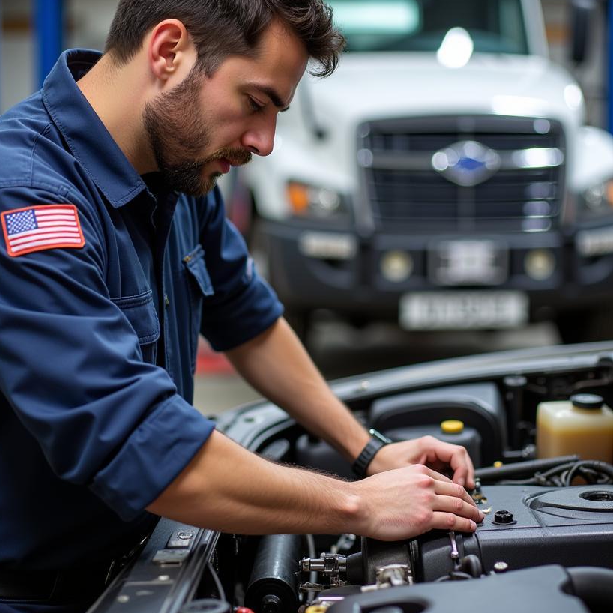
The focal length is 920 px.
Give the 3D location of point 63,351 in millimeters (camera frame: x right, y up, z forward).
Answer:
(-299, -55, 1132)

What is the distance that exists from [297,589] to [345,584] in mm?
76

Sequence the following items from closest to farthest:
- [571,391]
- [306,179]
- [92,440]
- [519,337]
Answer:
[92,440], [571,391], [306,179], [519,337]

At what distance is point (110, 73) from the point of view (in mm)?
1434

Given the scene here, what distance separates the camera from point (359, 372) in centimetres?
521

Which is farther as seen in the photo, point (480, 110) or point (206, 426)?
point (480, 110)

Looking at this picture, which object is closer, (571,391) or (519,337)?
(571,391)

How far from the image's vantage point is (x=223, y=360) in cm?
573

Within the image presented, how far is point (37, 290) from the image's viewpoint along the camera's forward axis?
1153 mm

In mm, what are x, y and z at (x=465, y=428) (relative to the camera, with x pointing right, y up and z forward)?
(332, -254, 1914)

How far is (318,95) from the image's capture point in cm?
449

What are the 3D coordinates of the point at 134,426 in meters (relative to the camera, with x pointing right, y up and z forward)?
(-0.21, -0.15, 1.13)

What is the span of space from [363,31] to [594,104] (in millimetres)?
2291

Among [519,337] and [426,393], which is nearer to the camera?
[426,393]

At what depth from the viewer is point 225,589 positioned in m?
1.50

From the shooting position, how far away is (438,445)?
158 cm

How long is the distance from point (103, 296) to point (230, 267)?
730 mm

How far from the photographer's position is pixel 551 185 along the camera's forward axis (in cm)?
434

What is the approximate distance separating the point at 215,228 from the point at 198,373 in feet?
11.8

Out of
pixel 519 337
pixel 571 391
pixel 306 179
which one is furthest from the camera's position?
pixel 519 337

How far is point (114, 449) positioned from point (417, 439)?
66 cm

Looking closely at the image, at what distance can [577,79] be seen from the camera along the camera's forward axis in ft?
16.8

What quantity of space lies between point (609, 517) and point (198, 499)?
0.62 m
